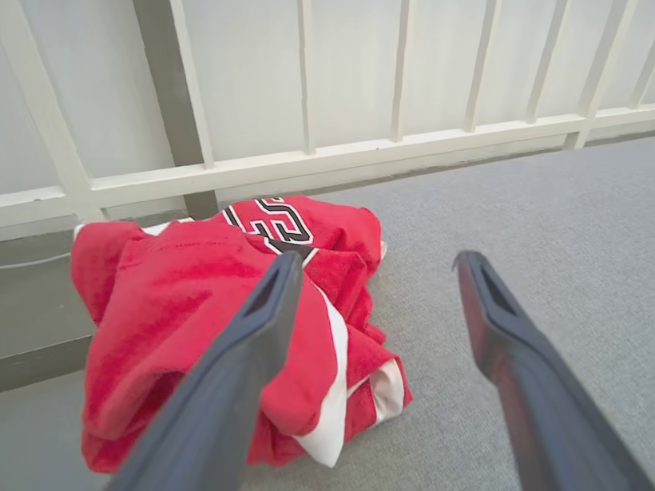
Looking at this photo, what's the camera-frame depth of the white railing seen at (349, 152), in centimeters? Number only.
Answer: 80.7
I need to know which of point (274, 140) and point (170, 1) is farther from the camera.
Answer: point (274, 140)
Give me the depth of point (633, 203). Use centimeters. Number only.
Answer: 38.9
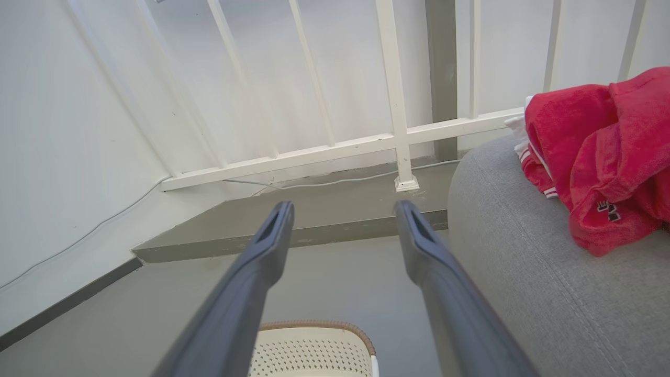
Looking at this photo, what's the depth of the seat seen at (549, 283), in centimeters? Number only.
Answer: 24.2
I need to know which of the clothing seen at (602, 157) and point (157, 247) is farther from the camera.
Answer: point (157, 247)
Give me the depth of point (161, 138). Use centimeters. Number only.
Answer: 87.2
